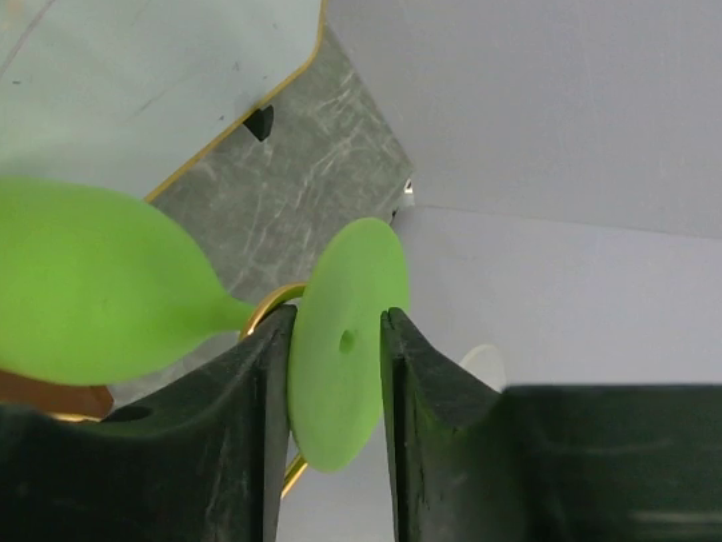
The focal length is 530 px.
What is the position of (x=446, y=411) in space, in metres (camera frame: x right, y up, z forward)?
(0.012, -0.020, 0.076)

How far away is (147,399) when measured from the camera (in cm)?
9.0

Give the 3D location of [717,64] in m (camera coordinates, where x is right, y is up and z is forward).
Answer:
(0.251, 0.145, 0.361)

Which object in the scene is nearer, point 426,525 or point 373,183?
point 426,525

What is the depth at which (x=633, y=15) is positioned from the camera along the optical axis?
35.8 centimetres

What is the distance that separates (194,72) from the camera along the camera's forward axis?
319 millimetres

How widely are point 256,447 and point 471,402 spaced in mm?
39

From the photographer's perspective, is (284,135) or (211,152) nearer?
(211,152)

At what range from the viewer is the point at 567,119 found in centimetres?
46.7

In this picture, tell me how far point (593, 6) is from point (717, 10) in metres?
0.08

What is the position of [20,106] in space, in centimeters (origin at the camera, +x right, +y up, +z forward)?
(-14.9, 7.2, 22.4)

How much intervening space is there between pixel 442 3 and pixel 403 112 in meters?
0.15

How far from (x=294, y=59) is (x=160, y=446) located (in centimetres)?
42.0

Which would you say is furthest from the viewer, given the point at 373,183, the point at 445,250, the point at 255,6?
the point at 445,250

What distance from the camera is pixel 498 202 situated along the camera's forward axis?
0.61 meters

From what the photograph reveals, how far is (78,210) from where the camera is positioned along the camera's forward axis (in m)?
0.20

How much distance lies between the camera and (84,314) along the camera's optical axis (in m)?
0.18

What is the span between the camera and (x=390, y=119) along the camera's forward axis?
0.59 meters

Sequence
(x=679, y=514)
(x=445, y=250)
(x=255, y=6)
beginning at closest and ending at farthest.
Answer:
(x=679, y=514) < (x=255, y=6) < (x=445, y=250)

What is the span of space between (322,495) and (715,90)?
503 mm

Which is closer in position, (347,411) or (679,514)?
(679,514)

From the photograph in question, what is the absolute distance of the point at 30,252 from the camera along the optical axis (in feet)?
0.60

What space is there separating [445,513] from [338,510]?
523 mm
